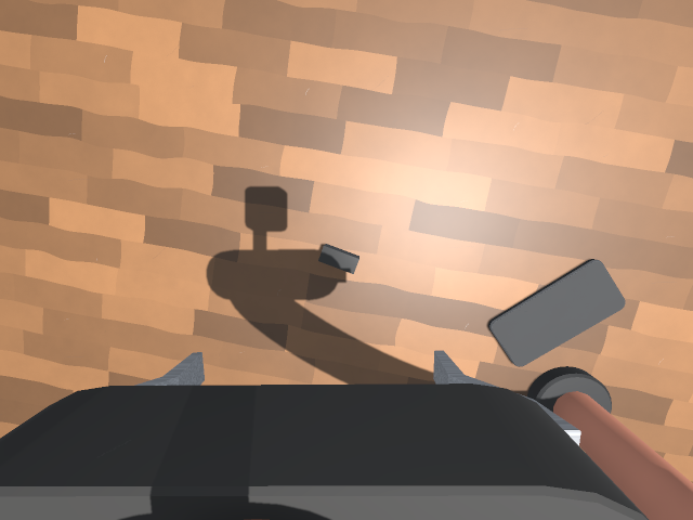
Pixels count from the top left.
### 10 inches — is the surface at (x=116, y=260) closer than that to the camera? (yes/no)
No

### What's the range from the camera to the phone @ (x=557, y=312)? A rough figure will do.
It's roughly 15 inches from the lens.

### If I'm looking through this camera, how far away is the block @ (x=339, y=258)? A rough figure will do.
Its depth is about 14 inches.

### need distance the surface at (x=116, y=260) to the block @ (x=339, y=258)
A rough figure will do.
Around 11 inches, point to point.

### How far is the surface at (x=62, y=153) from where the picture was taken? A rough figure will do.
Looks like 15 inches.

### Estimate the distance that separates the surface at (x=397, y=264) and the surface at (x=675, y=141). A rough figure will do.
It comes to 13 inches.

